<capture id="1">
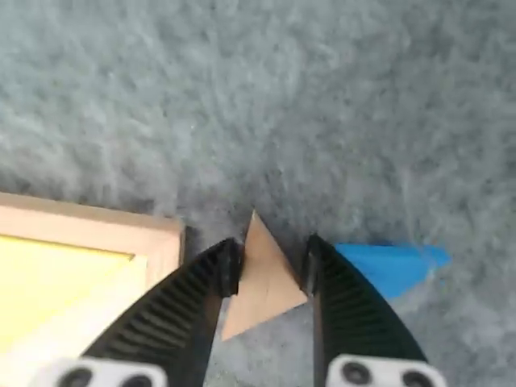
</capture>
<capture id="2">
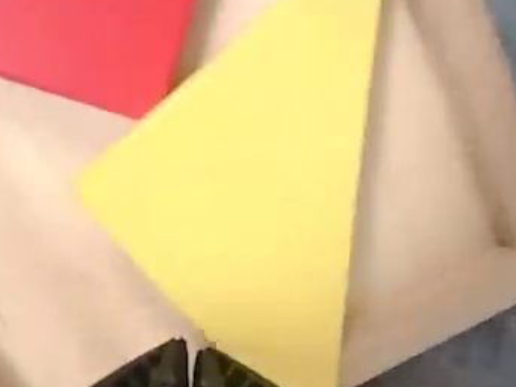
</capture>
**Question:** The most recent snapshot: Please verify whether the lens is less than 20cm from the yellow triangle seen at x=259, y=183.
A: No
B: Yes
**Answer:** B

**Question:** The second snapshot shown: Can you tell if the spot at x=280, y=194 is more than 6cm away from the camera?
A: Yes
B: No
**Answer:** A

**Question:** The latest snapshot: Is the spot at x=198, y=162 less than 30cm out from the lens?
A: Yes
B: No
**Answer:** A

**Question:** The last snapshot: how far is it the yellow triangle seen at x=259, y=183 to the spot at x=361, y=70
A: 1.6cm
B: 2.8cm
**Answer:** B

